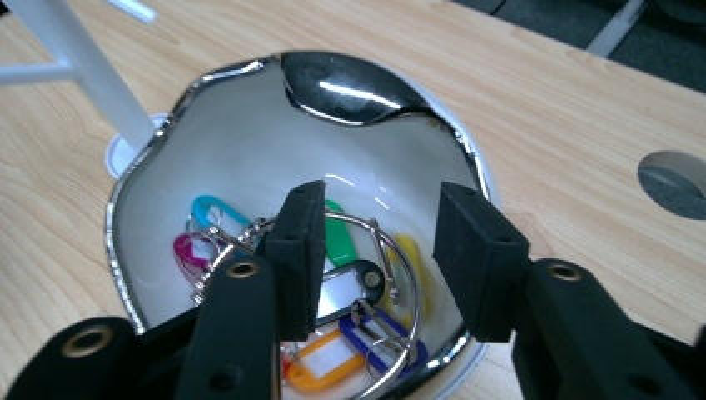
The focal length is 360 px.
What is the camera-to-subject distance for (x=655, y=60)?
1.165 metres

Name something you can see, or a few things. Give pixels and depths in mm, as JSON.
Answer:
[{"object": "bowl", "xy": [252, 140], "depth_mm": 157}]

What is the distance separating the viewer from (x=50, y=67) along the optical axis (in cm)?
16.0

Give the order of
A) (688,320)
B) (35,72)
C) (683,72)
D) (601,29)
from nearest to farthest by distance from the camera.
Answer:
1. (35,72)
2. (688,320)
3. (683,72)
4. (601,29)

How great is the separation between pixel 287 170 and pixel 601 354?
0.141m

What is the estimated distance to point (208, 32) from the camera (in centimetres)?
31.2

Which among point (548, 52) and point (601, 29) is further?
point (601, 29)

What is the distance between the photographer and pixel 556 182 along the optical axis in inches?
8.73

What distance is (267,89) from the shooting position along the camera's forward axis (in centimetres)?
13.5

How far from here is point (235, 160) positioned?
0.531 feet

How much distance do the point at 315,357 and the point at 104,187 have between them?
0.184 meters

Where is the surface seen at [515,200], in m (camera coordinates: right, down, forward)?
(0.098, 0.001, 0.217)

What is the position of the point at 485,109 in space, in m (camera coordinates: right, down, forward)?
(0.093, -0.063, 0.253)

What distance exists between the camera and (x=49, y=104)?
0.912ft

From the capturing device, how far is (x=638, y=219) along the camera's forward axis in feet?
0.680

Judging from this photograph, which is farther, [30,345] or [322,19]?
[322,19]

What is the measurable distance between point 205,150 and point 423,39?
21.5 centimetres

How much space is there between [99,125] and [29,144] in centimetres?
4.9
